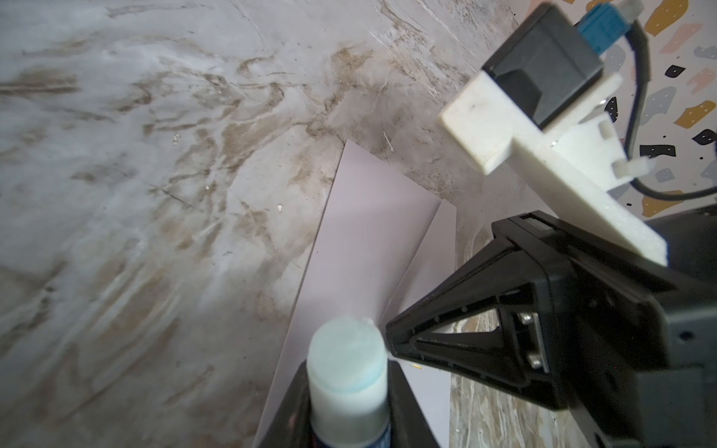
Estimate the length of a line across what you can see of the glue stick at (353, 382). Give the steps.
Physical size ≈ 2.1 cm
Edges: (308, 384), (387, 381)
Apparent size = √((387 − 308)² + (384 − 381)²) = 79 px
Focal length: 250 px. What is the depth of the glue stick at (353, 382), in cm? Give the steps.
Depth = focal length × physical size / apparent size = 250 × 2.1 / 79 = 6.6 cm
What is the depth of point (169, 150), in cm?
12.4
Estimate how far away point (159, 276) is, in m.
0.107
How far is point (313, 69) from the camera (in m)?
0.189
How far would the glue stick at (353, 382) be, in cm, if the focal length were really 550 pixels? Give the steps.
Depth = focal length × physical size / apparent size = 550 × 2.1 / 79 = 14.6 cm
